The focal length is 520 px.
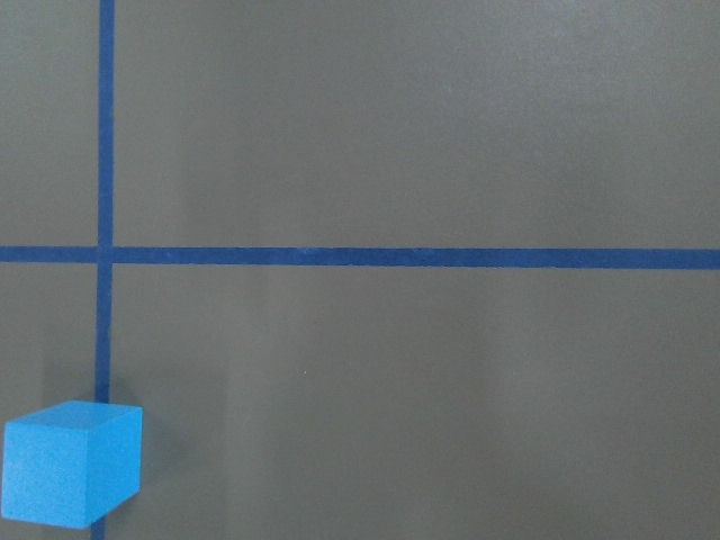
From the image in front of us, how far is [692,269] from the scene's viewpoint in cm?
25.8

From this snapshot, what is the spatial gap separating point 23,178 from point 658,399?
0.385 metres

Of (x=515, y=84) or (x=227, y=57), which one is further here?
(x=227, y=57)

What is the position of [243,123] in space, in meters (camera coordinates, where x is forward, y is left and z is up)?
(0.298, 0.067, 0.083)

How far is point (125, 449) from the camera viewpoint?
0.290 m

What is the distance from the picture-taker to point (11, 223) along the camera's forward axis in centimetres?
32.4

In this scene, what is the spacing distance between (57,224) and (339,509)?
9.39 inches

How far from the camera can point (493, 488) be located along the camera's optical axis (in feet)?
0.898

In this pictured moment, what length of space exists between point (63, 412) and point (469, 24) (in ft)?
1.003

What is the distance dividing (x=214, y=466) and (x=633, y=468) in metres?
0.226

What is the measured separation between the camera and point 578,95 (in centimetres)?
26.8

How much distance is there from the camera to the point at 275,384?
0.965ft

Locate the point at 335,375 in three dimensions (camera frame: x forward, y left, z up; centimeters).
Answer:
(28.8, 1.4, -5.9)

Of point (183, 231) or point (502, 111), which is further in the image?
point (183, 231)

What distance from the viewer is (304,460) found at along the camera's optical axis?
291 millimetres

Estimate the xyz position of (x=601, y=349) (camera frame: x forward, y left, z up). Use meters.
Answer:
(0.265, -0.123, -0.041)

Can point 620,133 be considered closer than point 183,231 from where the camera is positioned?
Yes

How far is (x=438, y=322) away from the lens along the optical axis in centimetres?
27.9

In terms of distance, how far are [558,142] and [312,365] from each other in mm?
178

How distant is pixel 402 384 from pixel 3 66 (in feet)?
1.034

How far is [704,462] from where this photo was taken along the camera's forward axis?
25.6 centimetres
